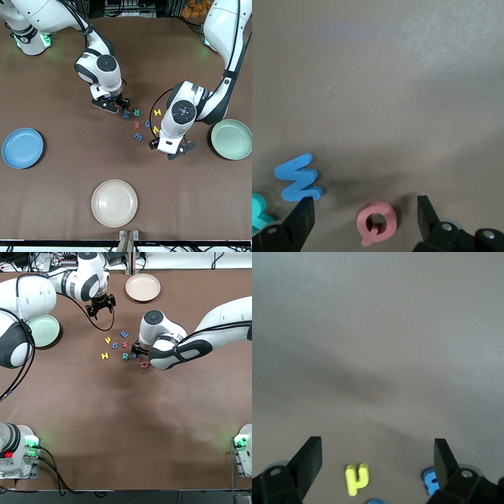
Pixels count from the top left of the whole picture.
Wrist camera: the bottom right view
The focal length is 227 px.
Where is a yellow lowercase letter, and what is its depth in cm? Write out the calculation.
Pixel: (356, 479)
Endpoints: (345, 481), (369, 477)
Apparent size = sqrt((369 - 345)^2 + (481 - 477)^2) = 24 px
Real size: about 2.6 cm
Depth = focal length * real size / apparent size = 227 * 2.6 / 24 = 24.6 cm
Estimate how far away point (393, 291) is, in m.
0.221
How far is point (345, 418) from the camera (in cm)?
24.2
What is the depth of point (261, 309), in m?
0.221
